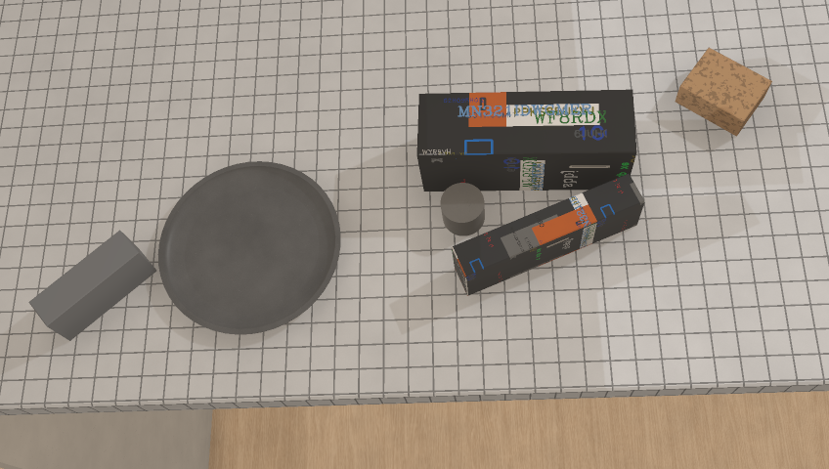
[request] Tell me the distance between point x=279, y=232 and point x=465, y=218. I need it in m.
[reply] 0.168
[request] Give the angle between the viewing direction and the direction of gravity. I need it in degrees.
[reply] 23
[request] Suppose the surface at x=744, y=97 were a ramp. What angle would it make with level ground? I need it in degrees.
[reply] 0
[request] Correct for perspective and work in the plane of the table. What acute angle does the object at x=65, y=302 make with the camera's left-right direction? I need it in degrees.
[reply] 41
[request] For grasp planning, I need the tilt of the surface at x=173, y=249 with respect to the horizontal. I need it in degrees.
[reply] 25
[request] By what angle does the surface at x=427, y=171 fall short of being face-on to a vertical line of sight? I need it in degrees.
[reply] 90
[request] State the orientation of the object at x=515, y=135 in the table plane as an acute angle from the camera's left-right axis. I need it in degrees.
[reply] 2
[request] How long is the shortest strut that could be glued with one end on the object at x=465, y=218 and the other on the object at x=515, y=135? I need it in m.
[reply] 0.006
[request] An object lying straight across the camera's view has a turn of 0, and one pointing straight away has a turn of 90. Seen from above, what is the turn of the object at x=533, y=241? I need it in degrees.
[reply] 22
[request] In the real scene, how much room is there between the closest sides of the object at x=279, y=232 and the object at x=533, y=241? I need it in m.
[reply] 0.099
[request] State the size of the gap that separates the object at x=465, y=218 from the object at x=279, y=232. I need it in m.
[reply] 0.089
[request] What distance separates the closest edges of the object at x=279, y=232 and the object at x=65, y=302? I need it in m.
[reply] 0.005
